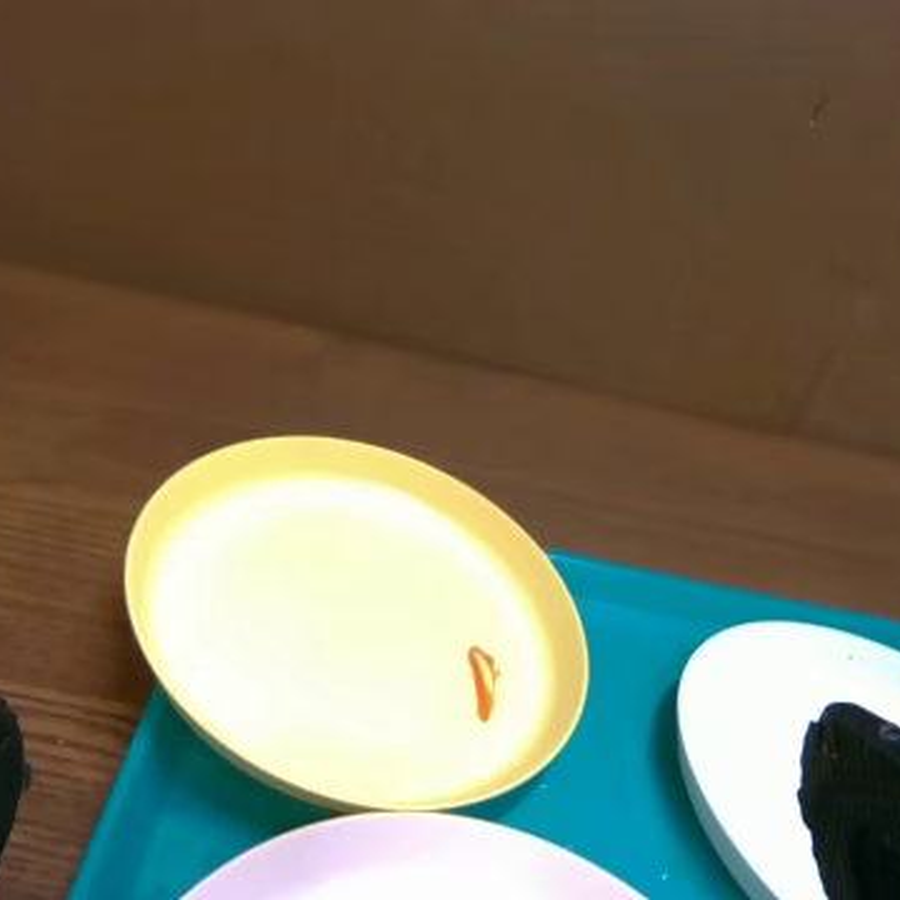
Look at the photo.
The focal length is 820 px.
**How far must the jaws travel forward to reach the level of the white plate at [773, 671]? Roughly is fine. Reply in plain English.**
8 inches forward.

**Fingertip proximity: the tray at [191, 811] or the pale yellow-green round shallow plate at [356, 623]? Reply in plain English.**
That would be the tray.

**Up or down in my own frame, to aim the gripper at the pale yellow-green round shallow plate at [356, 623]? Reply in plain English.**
Move down.

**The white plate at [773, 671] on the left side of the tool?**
nope

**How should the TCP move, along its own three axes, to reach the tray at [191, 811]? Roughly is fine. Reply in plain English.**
The TCP reaches the tray at [191, 811] after a tool-frame translation of 3 inches left, 6 inches down and 4 inches forward.

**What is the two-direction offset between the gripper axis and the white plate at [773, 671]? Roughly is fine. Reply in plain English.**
It's 6 inches right and 7 inches down in the gripper's frame.

